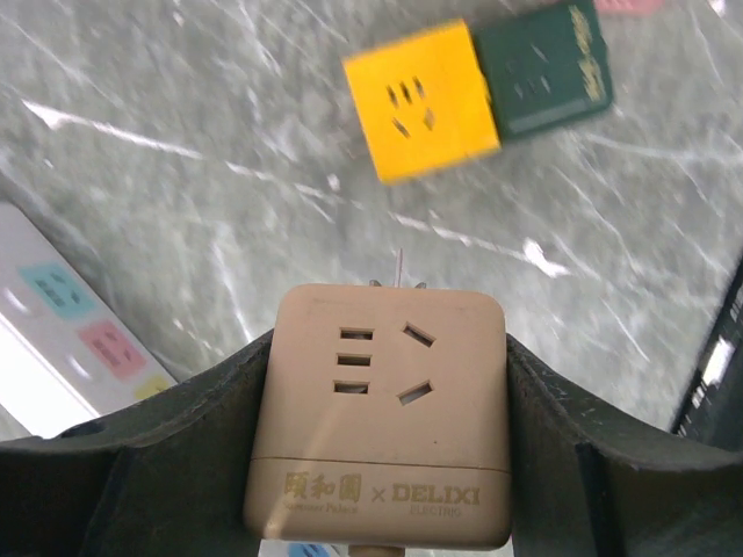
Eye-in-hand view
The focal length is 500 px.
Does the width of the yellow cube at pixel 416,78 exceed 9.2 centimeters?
No.

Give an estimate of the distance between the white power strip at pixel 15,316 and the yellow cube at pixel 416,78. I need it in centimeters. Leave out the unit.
21.3

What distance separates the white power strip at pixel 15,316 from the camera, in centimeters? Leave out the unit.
22.8

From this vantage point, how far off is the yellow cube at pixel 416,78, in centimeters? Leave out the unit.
22.6

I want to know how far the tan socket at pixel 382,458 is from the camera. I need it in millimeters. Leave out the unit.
106

